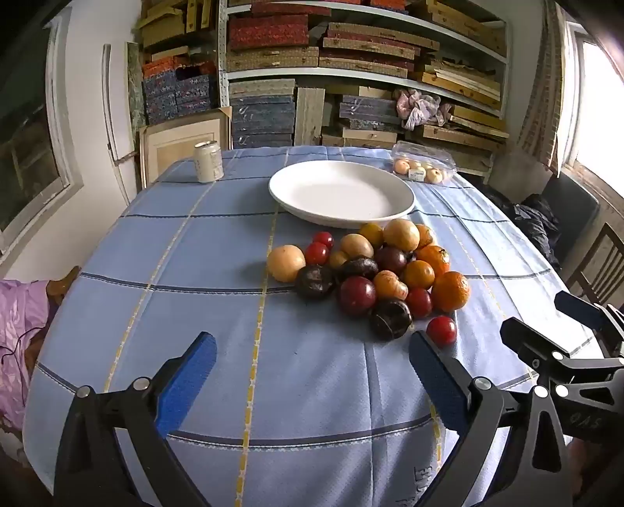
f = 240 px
the spot at pixel column 402, row 88 z-depth: 114.1 cm.
the spot at pixel column 350, row 442 z-depth: 14.9 cm.
the spot at pixel column 390, row 279 z-depth: 23.9 cm.
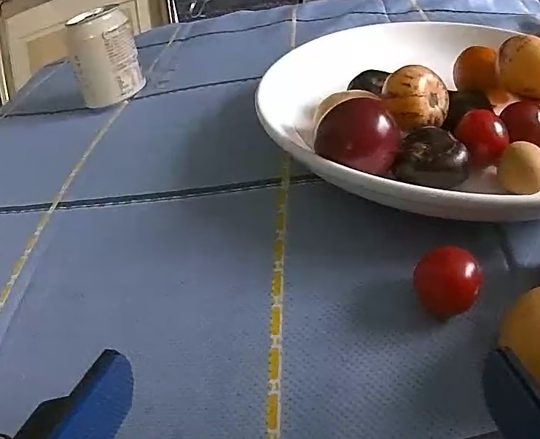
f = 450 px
the spot at pixel column 93, row 289 z-depth: 21.5 cm.
the spot at pixel column 54, row 212 z-depth: 27.4 cm.
the spot at pixel column 276, row 403 z-depth: 15.4 cm.
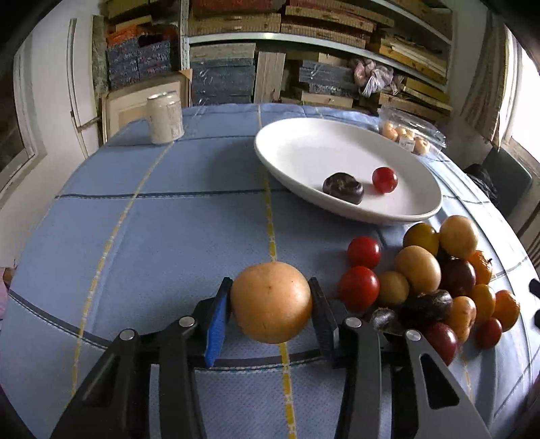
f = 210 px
the spot at pixel column 282, row 219 z-depth: 19.3 cm.
the spot at pixel column 358, row 76 z-depth: 93.4 cm.
the spot at pixel column 375, row 247 z-depth: 14.5 cm.
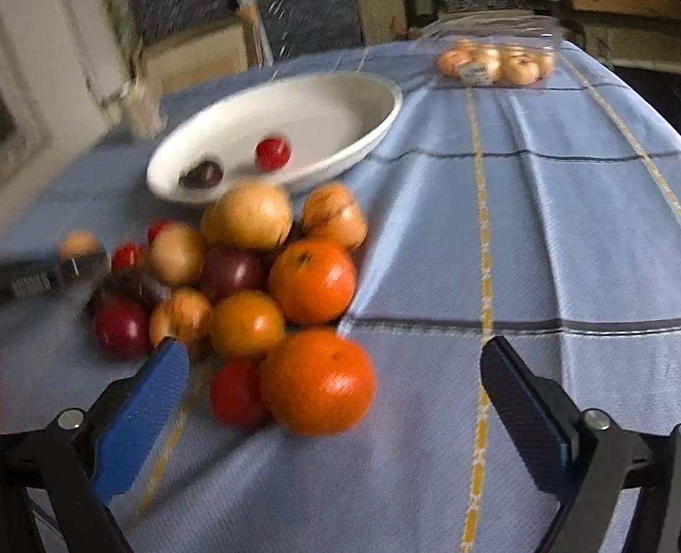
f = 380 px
the spot at pixel column 65, row 274 z-depth: 20.8 cm.
the spot at pixel column 66, row 141 z-depth: 115.5 cm.
the spot at pixel column 350, row 503 z-depth: 13.6 cm.
